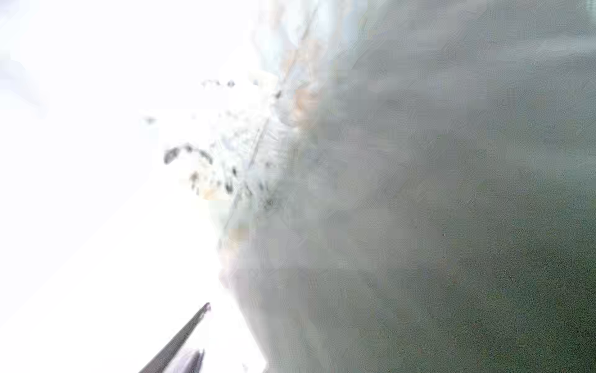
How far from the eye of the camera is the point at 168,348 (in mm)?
67

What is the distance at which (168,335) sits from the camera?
9.5 centimetres

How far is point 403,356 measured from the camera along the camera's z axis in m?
0.07

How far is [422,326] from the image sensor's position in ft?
0.35

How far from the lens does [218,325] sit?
0.10m

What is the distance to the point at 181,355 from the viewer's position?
0.224 ft
